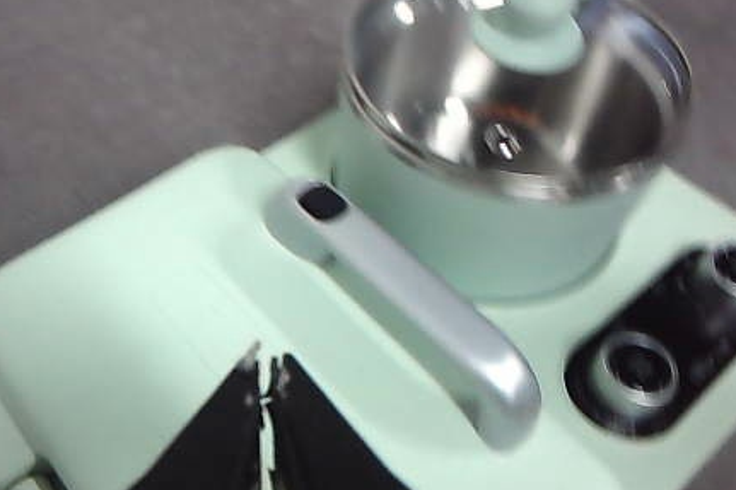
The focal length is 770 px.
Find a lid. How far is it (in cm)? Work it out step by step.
Pixel: (506, 74)
Opposite edges: (344, 88), (686, 67)
Size in pixels = √((686 - 344)² + (88 - 67)²) = 343 px
Physical size ≈ 15.7 cm
Distance = focal length · physical size / size in pixels = 770 · 15.7 / 343 = 35.2 cm
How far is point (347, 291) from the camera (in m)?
0.338
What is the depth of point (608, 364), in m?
0.339
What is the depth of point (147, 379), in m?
0.320
